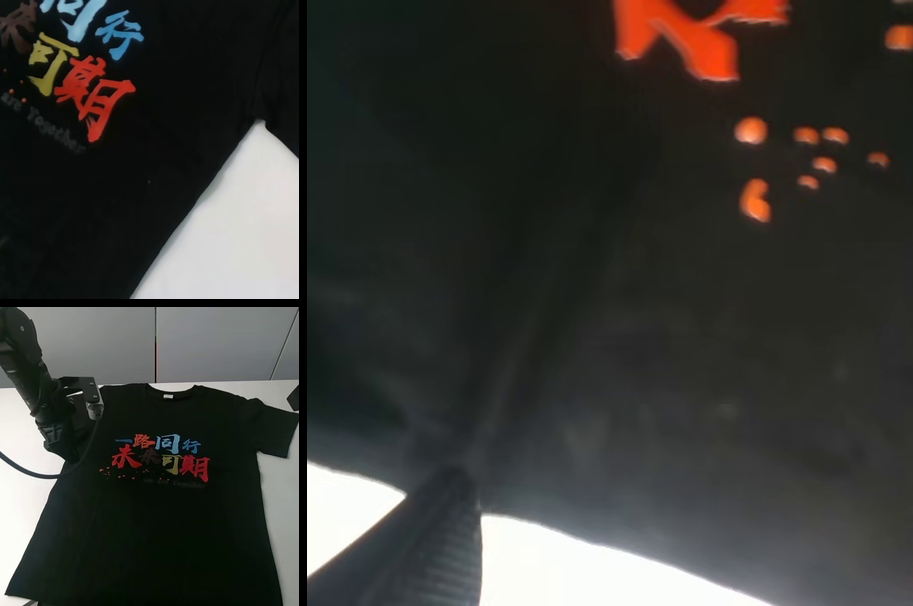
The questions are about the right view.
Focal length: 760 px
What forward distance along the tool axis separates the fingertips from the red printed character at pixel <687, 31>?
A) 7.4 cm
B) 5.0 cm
A) 7.4 cm
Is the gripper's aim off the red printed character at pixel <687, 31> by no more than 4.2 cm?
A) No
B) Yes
A) No
